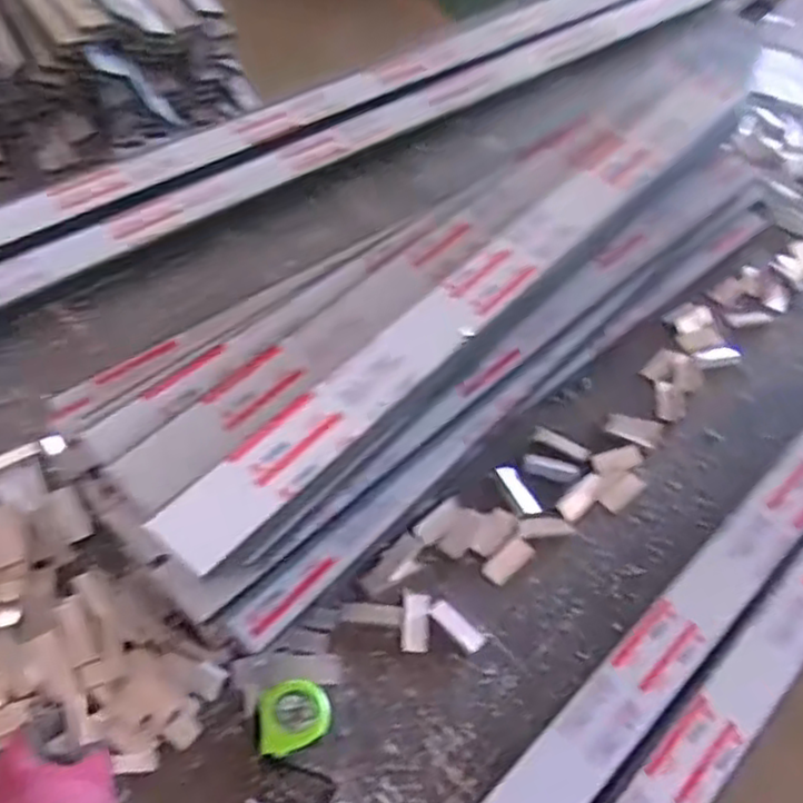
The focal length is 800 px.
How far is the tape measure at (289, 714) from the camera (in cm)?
79.0
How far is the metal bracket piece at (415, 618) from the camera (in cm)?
88.2
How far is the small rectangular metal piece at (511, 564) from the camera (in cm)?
95.6
